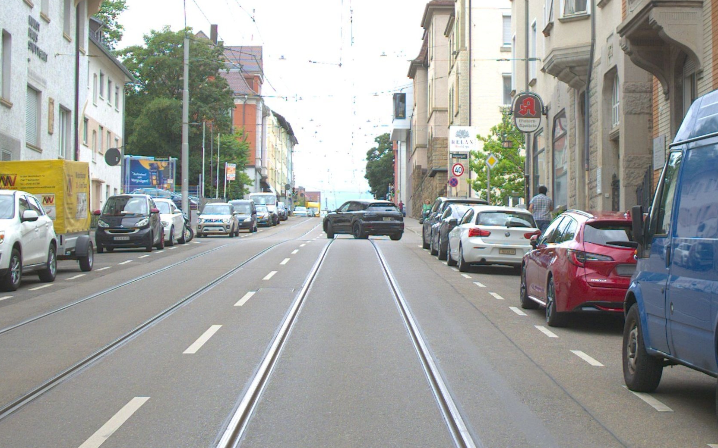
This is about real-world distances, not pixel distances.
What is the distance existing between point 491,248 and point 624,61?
20.2 feet

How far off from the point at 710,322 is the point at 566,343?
21.2 ft

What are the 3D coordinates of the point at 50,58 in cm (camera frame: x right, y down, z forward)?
(-898, -478, 4305)

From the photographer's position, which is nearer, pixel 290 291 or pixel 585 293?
pixel 585 293

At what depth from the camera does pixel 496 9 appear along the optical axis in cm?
7916

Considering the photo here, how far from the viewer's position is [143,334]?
16050 millimetres

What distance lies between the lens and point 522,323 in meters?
18.4

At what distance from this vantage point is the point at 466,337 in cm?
1618

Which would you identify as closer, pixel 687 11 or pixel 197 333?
pixel 197 333

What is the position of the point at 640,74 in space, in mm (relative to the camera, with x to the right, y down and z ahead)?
(6021, -3182, 31629)

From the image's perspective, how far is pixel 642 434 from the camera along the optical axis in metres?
9.68

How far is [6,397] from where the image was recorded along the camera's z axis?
435 inches

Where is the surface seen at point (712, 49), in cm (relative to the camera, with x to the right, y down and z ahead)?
(587, -288, 2452)

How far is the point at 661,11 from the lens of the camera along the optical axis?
25070 mm

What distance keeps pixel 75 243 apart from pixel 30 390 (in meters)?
16.5

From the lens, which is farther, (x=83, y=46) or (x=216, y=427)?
(x=83, y=46)

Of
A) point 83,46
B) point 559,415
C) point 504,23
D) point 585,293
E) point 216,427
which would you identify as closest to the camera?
point 216,427

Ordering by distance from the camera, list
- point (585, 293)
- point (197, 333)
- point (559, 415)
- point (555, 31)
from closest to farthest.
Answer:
point (559, 415) → point (197, 333) → point (585, 293) → point (555, 31)

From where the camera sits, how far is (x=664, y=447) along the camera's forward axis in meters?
9.27

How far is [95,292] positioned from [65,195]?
5.24 metres

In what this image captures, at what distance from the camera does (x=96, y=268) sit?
96.7 feet

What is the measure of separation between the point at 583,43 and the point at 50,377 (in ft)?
84.8

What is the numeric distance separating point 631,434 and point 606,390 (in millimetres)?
2317
